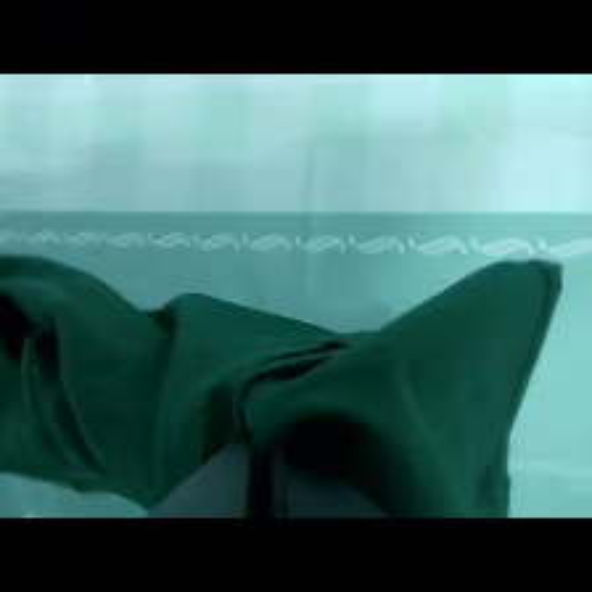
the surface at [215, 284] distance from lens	400 millimeters
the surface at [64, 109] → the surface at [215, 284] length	178 millimeters
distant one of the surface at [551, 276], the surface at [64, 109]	the surface at [64, 109]
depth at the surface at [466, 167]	348 millimeters
